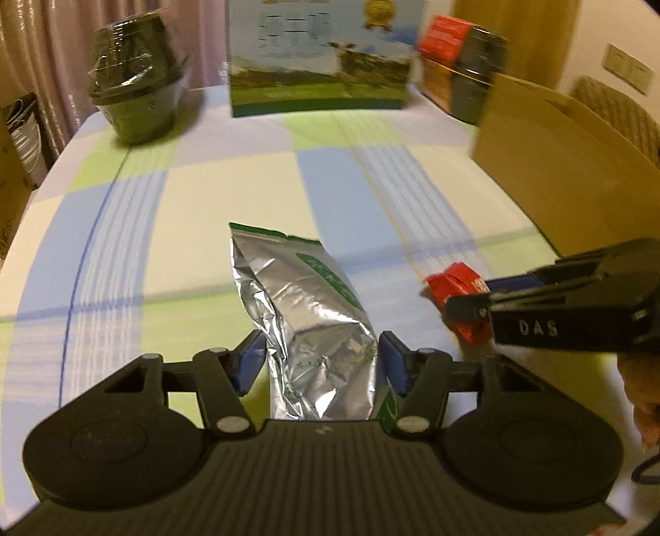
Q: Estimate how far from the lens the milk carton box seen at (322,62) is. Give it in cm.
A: About 35.7 centimeters.
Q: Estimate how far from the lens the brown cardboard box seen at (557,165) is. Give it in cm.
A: About 24.0 centimeters.
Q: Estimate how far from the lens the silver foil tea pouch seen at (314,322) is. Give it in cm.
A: About 12.9 centimeters.
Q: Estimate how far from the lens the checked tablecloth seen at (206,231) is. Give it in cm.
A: About 24.8 centimeters.
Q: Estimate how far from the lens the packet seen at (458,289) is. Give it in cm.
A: About 19.5 centimeters.
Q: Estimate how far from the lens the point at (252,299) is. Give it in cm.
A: About 13.8 centimeters.
